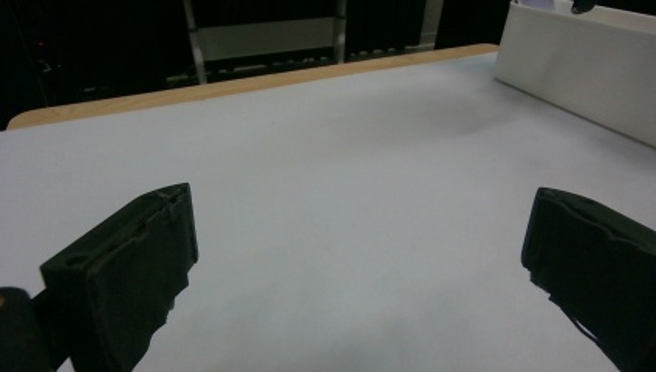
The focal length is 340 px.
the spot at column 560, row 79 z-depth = 38.3 cm.
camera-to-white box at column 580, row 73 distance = 36.3 cm.
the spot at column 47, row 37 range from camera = 151.1 cm.
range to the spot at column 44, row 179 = 26.1 cm.
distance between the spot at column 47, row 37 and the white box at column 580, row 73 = 200.4 cm.
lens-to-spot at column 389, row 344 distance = 16.8 cm.
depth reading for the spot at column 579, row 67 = 36.2 cm.
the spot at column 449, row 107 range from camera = 38.8 cm.
